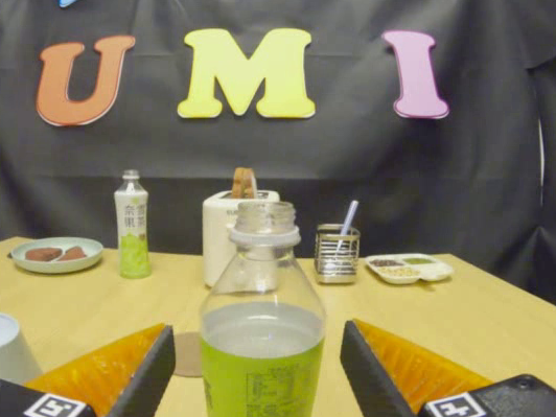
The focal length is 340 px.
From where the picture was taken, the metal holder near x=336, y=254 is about 21.6 in away.
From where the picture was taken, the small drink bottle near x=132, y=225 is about 21.4 in away.
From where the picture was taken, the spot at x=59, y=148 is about 29.4 in away.
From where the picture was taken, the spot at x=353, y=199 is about 31.3 in away.
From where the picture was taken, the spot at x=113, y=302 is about 17.0 in away.
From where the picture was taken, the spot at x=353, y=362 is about 5.2 in away.
